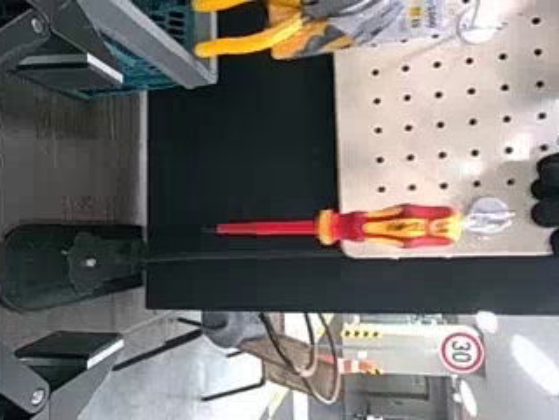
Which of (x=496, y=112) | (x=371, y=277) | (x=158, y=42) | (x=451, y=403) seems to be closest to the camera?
(x=158, y=42)

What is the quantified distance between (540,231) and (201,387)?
8.916 feet

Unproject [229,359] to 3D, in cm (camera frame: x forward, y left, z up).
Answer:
(314.5, 40.5, -123.2)

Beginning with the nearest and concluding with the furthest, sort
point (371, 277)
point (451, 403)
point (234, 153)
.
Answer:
point (371, 277)
point (234, 153)
point (451, 403)

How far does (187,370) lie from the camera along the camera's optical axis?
8.193 ft

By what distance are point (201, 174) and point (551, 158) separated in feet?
1.301

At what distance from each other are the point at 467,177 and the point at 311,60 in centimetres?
23.5

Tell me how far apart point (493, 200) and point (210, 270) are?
35.6cm

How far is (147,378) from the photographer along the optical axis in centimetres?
207.4

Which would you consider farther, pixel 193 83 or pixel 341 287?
pixel 341 287

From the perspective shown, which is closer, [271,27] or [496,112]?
[271,27]

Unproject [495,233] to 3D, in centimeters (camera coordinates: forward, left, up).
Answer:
(37.9, -22.2, -2.4)

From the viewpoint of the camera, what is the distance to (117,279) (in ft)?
1.674

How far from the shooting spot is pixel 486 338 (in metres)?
4.501

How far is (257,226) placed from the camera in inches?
14.10

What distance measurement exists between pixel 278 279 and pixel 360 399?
5.294 m

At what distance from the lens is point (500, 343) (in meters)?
4.264

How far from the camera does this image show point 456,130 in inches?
15.54

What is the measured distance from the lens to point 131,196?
551 mm

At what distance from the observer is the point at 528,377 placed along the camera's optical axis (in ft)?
12.961

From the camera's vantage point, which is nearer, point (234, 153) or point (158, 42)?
point (158, 42)

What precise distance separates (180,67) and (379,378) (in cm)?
537.9

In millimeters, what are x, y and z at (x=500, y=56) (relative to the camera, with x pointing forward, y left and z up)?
(388, -234, 162)
